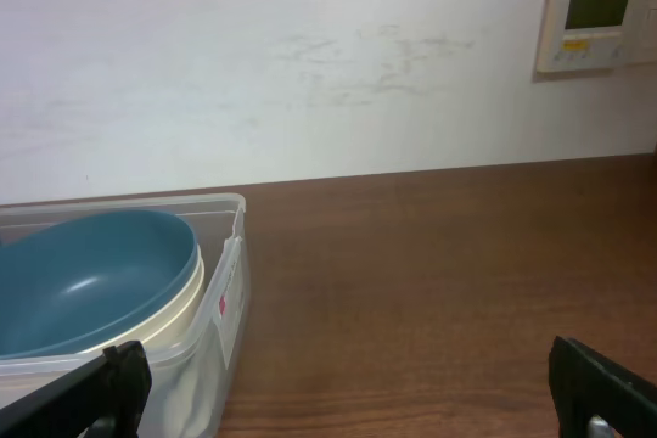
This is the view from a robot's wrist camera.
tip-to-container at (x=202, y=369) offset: 8.4 centimetres left; 11.4 centimetres down; 10.9 centimetres forward
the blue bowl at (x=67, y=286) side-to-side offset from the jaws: 23.7 centimetres left
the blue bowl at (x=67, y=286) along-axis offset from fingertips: 21.1 centimetres
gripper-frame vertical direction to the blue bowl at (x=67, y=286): down
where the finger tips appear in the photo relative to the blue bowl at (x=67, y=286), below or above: below
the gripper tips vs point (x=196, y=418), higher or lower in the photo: higher
